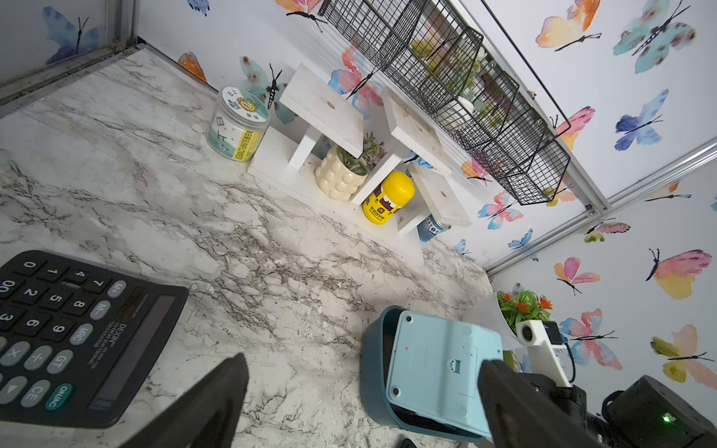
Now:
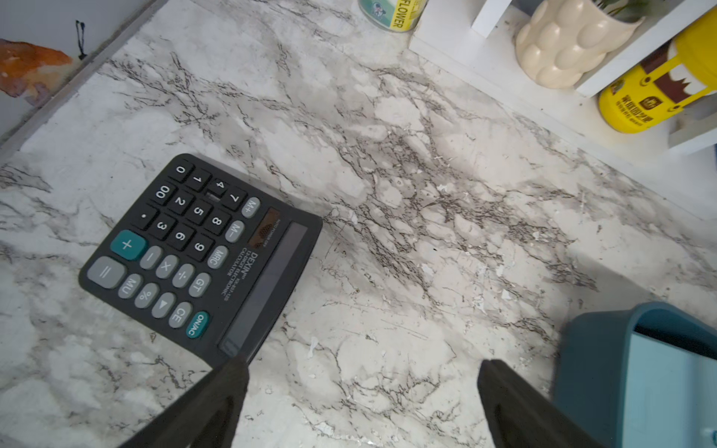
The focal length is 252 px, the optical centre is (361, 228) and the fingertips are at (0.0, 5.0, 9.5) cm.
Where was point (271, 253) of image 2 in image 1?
[140, 322]
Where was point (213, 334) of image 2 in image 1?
[80, 399]
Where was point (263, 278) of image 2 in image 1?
[133, 343]
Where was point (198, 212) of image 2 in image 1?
[55, 299]
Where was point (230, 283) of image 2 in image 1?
[98, 352]
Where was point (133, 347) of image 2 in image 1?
out of view
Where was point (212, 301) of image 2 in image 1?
[76, 372]
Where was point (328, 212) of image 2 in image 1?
[188, 286]
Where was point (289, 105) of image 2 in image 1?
[148, 208]
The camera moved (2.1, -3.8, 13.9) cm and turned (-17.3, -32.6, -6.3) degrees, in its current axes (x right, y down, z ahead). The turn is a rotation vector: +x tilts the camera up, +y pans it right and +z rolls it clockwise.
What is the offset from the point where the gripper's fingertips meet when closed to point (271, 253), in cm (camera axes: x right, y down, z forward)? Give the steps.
Same point in image 1: (140, 322)
Lens distortion: small
With the camera's turn undone = (140, 322) rotated by (17.3, 32.6, 6.3) degrees = (325, 217)
Disparity in x = 325 - 271 = 54 px
Pixels from centre = 325 - 361 = -36 px
Depth = (focal length * move right - pixels from centre * move ahead) / disparity = (252 * 2.1 - (-36) * 13.9) / 54 = (529.2 - (-500.4)) / 54 = 1029.6 / 54 = 19.1 cm
Right of the camera = (x - centre x) * depth / focal length = (271 - 361) * 19.1 / 252 = -6.8 cm
Down from the camera = (y - centre y) * depth / focal length = (253 - 228) * 19.1 / 252 = 1.9 cm
From the fingertips = (right, down, depth) - fingertips = (-6.8, 1.9, 19.1) - (0.0, 5.0, 9.5) = (-6.8, -3.1, 9.6) cm
Is that point where the fingertips would close? no
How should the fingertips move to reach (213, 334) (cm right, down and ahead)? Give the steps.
Same point in image 1: (80, 399)
Lens distortion: small
With the camera's turn undone = (80, 399) rotated by (17.3, 32.6, 6.3) degrees = (297, 258)
Disparity in x = 297 - 213 = 84 px
Pixels from centre = 297 - 361 = -64 px
Depth = (focal length * move right - pixels from centre * move ahead) / disparity = (252 * 2.1 - (-64) * 13.9) / 84 = (529.2 - (-889.6)) / 84 = 1418.8 / 84 = 16.9 cm
Right of the camera: about -10.0 cm
Down from the camera: about 6.7 cm
From the fingertips = (right, down, depth) - fingertips = (-10.0, 6.7, 16.9) - (0.0, 5.0, 9.5) = (-10.0, 1.7, 7.4) cm
Is that point where the fingertips would close? no
